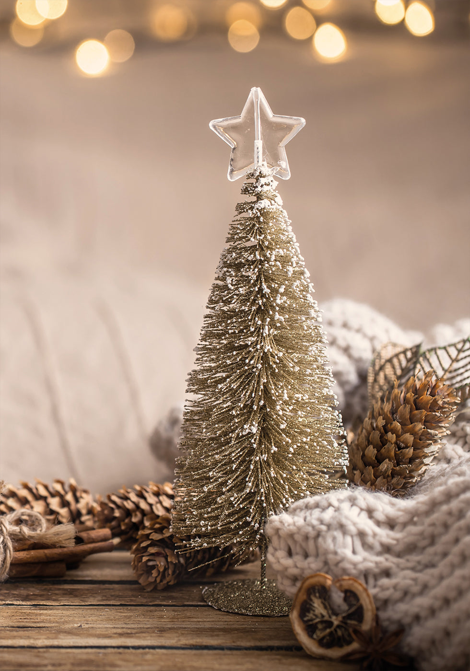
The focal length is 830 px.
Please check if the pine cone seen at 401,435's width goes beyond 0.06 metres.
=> No
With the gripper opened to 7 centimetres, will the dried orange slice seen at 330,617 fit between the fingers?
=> Yes
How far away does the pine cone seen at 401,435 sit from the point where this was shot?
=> Roughly 39.9 centimetres from the viewpoint.
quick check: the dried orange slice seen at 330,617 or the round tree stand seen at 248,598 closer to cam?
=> That would be the dried orange slice.
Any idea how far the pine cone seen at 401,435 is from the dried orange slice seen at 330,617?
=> The distance is about 10.7 centimetres.
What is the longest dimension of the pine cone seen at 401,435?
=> It measures roughly 6.4 centimetres.
